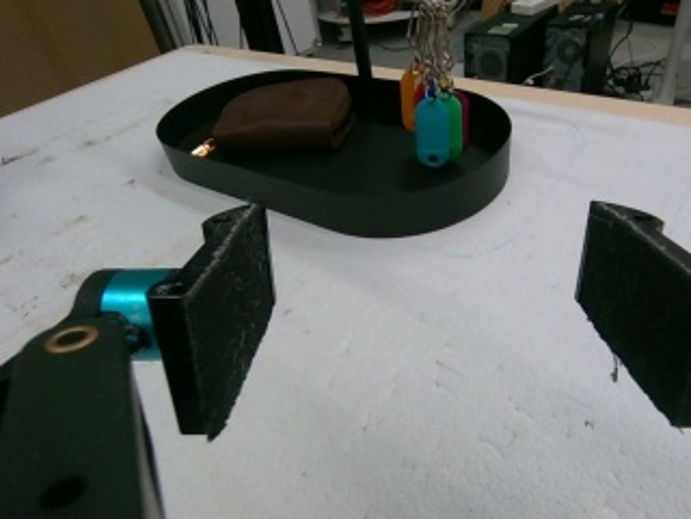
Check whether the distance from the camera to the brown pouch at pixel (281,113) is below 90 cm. yes
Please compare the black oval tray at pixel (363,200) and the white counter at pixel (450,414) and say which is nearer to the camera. white counter
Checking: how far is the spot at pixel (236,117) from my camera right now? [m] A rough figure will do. 0.39
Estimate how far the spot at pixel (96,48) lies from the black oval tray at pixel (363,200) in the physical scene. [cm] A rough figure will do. 191
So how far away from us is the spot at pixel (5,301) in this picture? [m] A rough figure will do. 0.30
